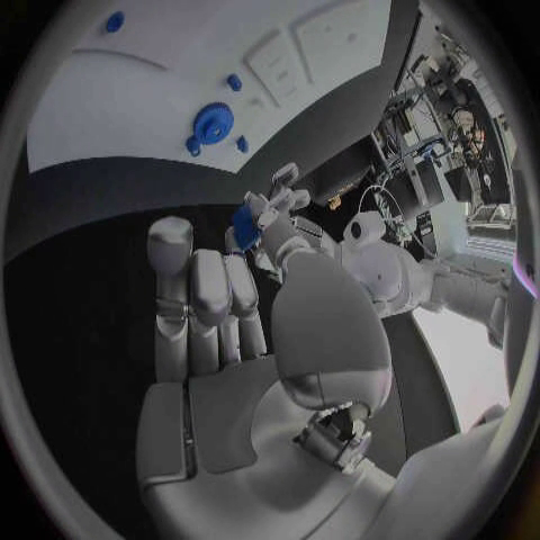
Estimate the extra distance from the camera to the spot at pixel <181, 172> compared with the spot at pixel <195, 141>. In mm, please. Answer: approx. 61 mm
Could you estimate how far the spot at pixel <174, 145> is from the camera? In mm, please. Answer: approx. 171 mm
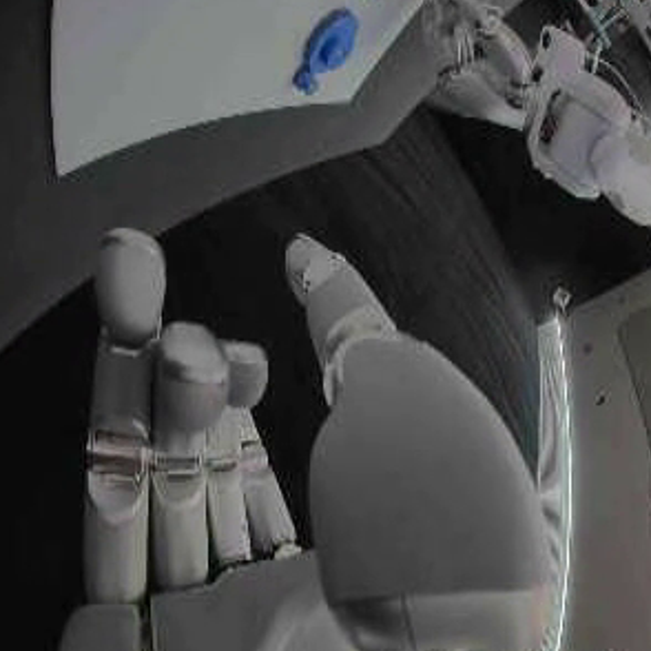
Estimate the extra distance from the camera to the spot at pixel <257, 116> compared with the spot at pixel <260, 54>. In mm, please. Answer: approx. 81 mm
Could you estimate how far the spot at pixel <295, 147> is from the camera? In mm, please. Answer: approx. 427 mm
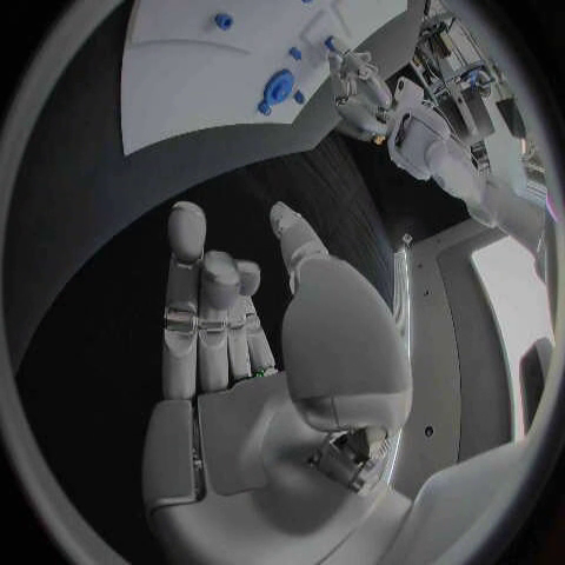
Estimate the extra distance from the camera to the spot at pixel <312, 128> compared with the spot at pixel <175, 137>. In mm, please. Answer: approx. 315 mm
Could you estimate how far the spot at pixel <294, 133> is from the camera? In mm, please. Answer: approx. 424 mm
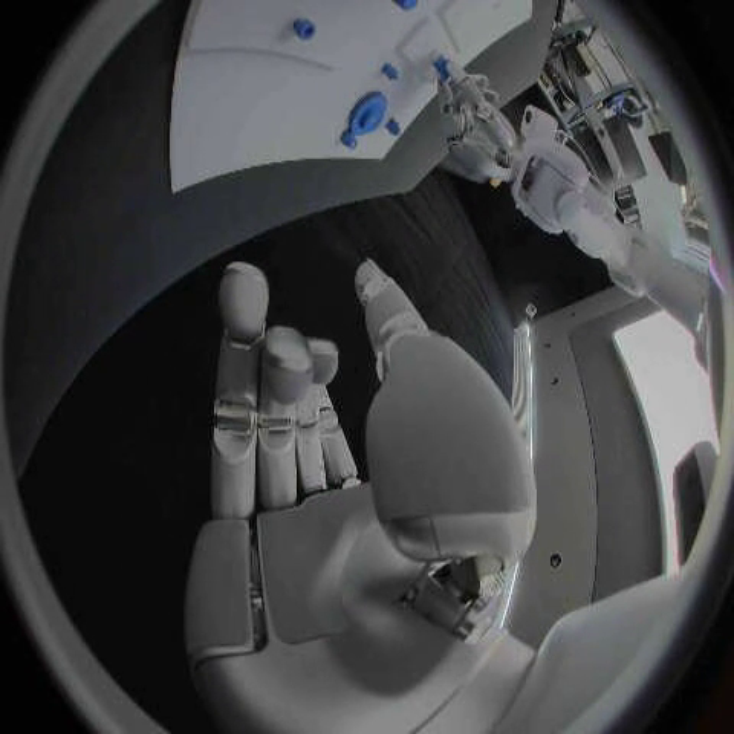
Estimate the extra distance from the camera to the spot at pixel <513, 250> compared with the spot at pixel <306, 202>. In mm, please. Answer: approx. 1995 mm
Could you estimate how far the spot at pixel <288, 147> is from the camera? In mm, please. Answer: approx. 182 mm
